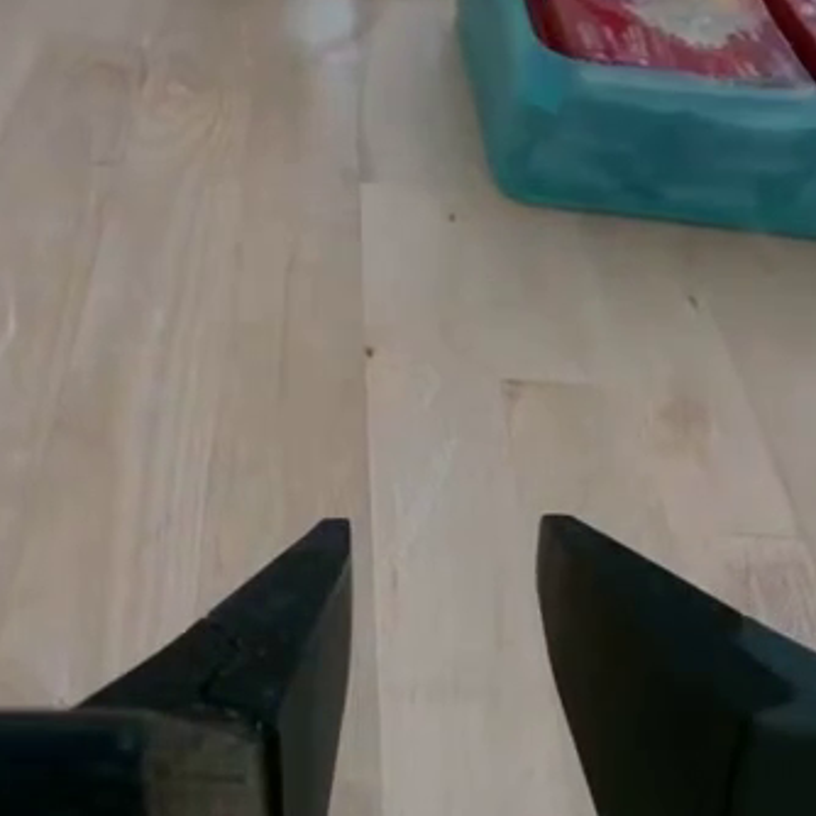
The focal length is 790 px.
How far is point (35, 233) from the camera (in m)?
0.273
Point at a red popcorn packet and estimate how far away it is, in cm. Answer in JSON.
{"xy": [658, 18], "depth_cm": 30.9}
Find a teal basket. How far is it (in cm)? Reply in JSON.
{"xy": [624, 140], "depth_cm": 30.2}
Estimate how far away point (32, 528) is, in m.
0.208
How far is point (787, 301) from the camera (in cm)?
32.2
